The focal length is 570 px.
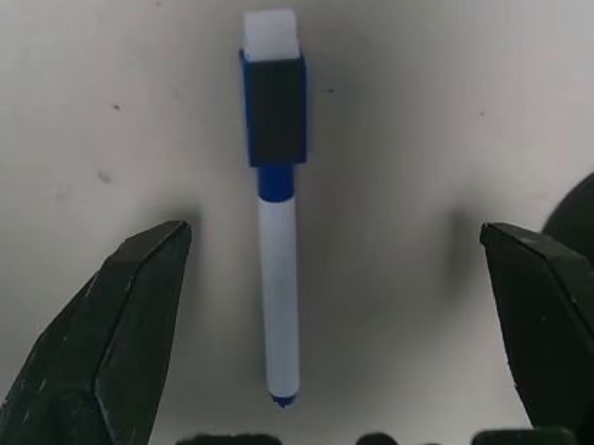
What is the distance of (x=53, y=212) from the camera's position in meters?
0.135

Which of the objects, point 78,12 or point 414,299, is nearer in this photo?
point 78,12

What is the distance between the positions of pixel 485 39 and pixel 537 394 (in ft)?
0.258

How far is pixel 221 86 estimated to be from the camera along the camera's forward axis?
4.96 inches

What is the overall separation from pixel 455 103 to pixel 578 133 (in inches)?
1.49

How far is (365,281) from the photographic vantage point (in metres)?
0.166

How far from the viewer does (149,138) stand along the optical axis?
0.425ft

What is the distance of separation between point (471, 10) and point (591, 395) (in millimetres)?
85

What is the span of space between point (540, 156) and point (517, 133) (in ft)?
0.037

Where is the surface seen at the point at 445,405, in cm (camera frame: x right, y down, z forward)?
(5.2, 6.4, 20.5)

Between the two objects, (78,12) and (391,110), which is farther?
(391,110)

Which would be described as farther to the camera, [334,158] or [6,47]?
[334,158]

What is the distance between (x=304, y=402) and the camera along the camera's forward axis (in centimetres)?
19.0

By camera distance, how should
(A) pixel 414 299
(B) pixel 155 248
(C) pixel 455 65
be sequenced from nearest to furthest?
(B) pixel 155 248 < (C) pixel 455 65 < (A) pixel 414 299

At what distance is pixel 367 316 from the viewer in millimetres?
174

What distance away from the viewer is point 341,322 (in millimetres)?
173

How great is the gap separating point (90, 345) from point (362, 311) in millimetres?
103

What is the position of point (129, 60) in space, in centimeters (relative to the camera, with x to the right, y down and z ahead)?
(-3.6, -3.5, 11.9)

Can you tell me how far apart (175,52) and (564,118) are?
0.100 metres

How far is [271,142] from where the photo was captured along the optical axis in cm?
12.7

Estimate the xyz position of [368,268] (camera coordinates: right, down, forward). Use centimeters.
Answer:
(2.0, 1.3, 16.3)

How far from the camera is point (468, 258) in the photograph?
16.9 centimetres

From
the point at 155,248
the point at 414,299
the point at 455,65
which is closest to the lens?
the point at 155,248
